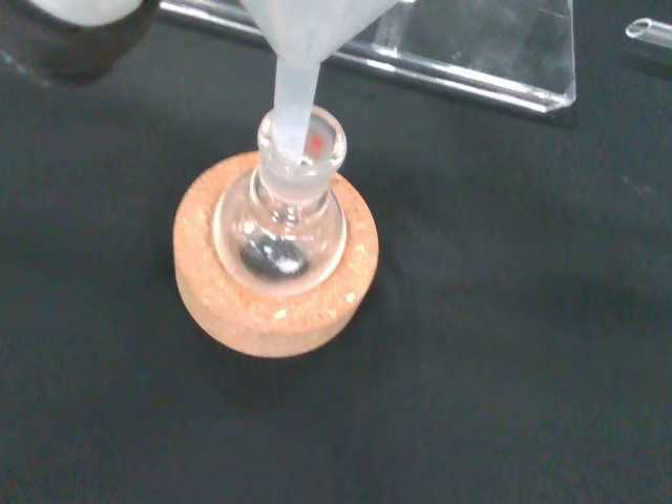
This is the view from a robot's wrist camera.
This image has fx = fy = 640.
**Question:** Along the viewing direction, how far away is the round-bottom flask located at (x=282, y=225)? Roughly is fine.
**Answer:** It's 221 mm away.

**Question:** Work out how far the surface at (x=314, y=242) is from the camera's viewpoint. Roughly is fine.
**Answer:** Around 231 mm.

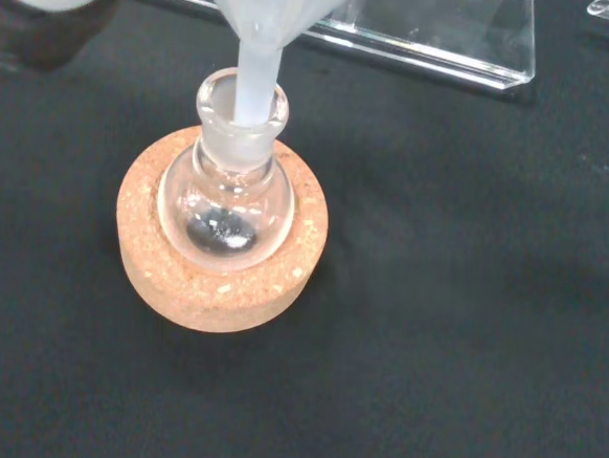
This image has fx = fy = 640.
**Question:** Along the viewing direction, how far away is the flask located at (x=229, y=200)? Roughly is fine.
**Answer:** It's 215 mm away.

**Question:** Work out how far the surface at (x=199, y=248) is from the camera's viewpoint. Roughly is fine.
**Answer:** Around 225 mm.

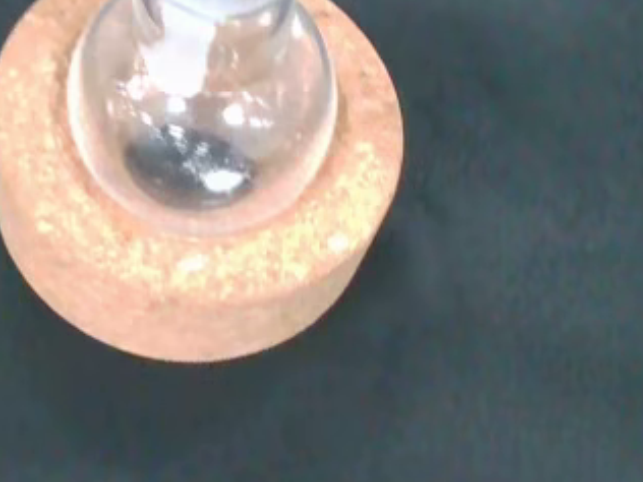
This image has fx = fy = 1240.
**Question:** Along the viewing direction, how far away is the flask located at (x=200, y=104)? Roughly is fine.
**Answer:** It's 213 mm away.

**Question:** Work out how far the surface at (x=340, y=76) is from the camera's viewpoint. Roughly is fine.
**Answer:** Around 241 mm.

